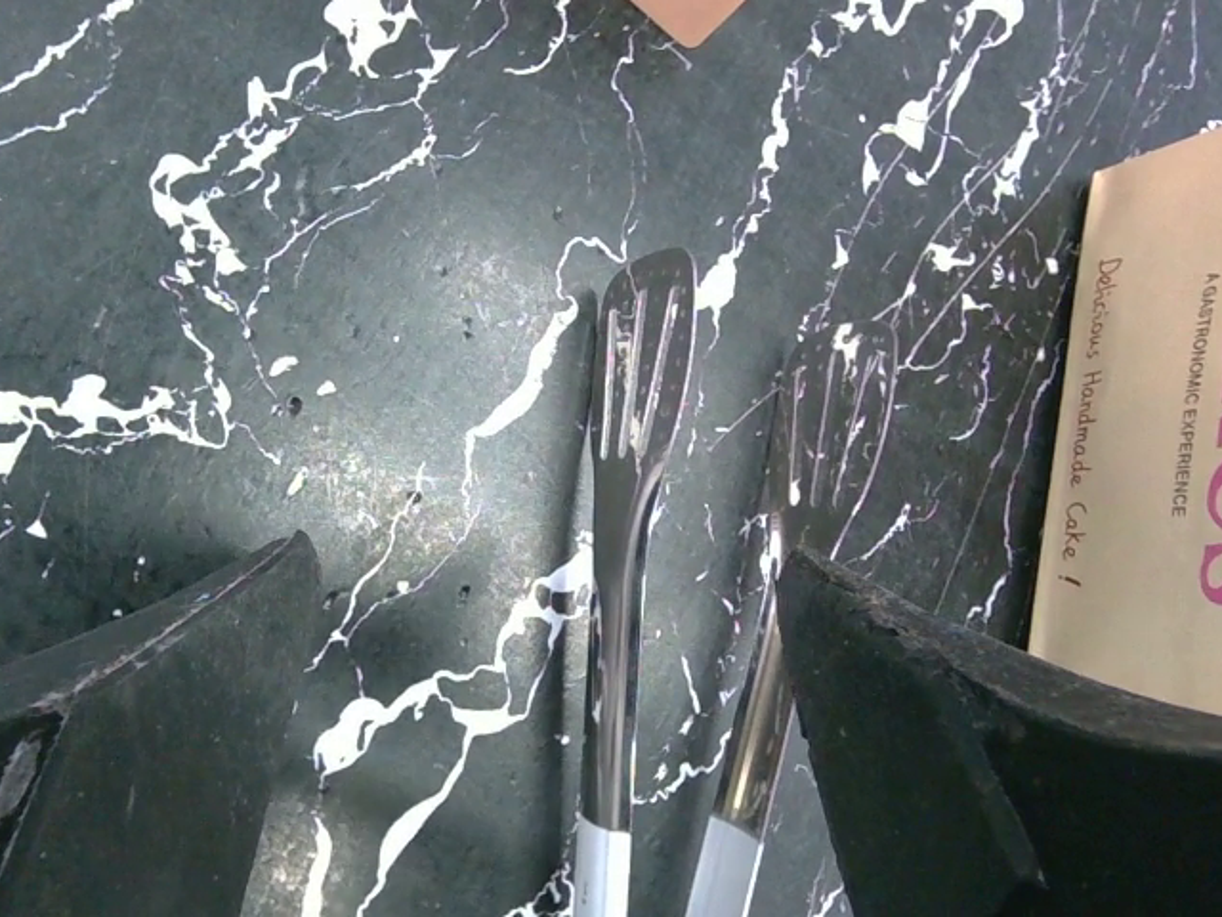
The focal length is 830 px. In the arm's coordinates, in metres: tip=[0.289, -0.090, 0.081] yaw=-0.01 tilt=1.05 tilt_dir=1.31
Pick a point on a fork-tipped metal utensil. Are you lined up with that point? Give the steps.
Fork-tipped metal utensil: at (648, 310)
Spot straight below the gripper: (440, 569)
Offset right in the picture ≈ 0.058 m
Offset up in the picture ≈ 0.074 m
Picture right, in the arm's axes = (cos(yaw), sin(yaw)) = (cos(-0.01), sin(-0.01)) = (1.000, -0.010)
Picture up, in the arm's axes = (-sin(yaw), cos(yaw)) = (0.010, 1.000)
Move = offset right · picture right + offset up · picture up = 0.058 · (1.000, -0.010) + 0.074 · (0.010, 1.000) = (0.059, 0.073) m
New position = tip + move = (0.289, -0.090) + (0.059, 0.073) = (0.348, -0.017) m
Length of the move = √(0.059² + 0.073²) = 0.094 m
Lined up (within 0.02 m)? 0.094 ≥ 0.02, so no
